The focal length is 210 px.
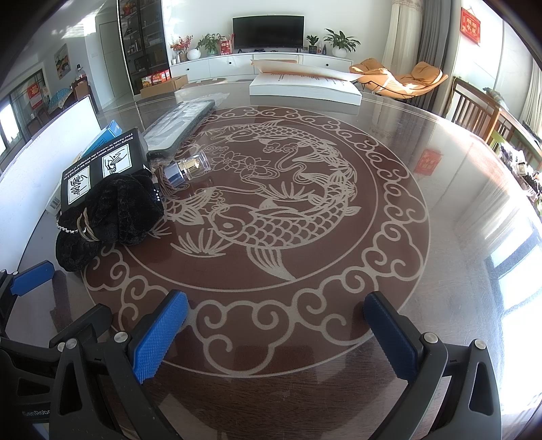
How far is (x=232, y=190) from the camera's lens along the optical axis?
6.50 inches

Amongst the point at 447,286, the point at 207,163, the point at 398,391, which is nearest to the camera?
the point at 398,391

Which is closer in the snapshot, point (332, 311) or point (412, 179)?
point (332, 311)

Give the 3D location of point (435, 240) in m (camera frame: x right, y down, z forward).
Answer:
(0.134, 0.006, 0.136)

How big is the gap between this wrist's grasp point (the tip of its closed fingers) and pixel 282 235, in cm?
3.6

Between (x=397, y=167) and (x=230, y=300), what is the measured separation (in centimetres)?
21.0

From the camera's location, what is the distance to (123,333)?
0.061m

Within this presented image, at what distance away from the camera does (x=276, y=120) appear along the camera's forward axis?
245 mm

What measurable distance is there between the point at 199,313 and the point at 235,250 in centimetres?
4.6

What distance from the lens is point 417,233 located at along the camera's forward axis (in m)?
0.141

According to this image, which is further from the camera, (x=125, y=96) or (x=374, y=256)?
(x=125, y=96)

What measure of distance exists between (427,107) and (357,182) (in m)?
2.510

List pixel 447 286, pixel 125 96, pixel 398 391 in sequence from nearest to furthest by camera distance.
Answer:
pixel 398 391 → pixel 447 286 → pixel 125 96

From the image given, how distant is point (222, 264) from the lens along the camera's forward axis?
4.97 inches

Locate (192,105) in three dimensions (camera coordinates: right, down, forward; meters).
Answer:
(-0.129, -0.201, 0.267)

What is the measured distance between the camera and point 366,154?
0.202 metres

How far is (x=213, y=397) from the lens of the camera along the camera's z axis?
0.260 ft

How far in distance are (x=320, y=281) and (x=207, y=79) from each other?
120.52 inches

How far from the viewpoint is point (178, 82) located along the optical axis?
6.483ft

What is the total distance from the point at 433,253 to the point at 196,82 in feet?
10.119

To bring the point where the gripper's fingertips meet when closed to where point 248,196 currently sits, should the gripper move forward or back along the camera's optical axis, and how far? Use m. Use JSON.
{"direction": "forward", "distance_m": 0.031}

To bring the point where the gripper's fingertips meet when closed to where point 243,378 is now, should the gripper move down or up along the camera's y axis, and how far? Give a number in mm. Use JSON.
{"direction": "down", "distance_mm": 38}

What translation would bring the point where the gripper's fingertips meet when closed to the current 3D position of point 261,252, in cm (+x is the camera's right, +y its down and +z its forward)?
(-0.9, -2.4, 0.2)

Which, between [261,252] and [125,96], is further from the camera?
[125,96]

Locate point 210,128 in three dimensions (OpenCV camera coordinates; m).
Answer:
(-0.082, -0.133, 0.235)

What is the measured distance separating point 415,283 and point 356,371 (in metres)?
0.071

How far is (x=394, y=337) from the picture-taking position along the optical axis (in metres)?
0.070
